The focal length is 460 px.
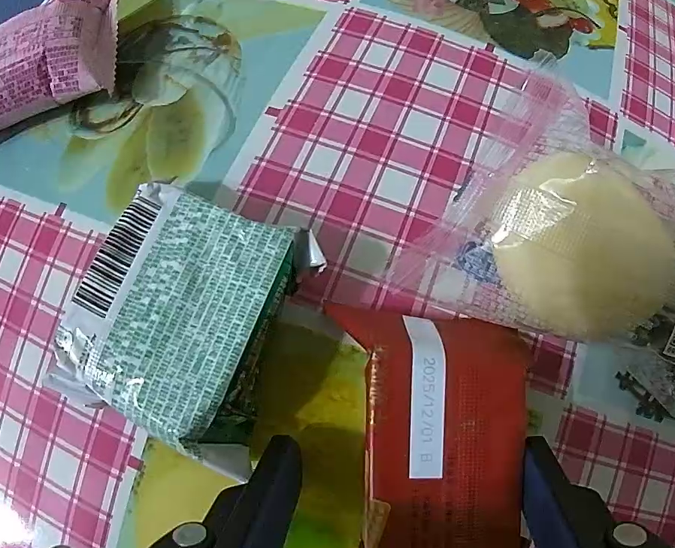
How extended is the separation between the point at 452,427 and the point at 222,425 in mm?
56

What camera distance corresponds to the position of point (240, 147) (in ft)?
0.504

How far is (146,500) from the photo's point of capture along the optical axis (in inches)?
4.67

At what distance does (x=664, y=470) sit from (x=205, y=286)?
161mm

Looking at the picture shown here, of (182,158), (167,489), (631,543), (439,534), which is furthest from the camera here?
(182,158)

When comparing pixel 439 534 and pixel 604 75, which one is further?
pixel 604 75

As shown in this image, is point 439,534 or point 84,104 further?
point 84,104

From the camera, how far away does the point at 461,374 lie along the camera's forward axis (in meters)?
0.105

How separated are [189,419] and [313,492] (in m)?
0.045

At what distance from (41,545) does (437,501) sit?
13.1 centimetres

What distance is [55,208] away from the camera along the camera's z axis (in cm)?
14.6

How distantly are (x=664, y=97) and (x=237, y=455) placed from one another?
22.8 centimetres

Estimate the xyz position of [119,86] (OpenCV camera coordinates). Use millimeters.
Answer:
(-90, -77, 163)

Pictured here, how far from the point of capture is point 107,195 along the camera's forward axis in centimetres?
14.7

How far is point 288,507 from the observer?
100 mm

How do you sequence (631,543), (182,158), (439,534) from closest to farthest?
(631,543) → (439,534) → (182,158)

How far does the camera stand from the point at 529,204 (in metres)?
0.107

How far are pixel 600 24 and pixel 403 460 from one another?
8.55 inches

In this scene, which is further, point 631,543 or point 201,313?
point 201,313

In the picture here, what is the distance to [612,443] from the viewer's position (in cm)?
12.6

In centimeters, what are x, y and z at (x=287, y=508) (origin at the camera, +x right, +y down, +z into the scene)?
(-1.3, 5.4, 9.8)

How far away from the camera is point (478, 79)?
0.164m

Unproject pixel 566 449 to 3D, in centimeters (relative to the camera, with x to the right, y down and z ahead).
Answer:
(7.2, 5.5, 12.5)
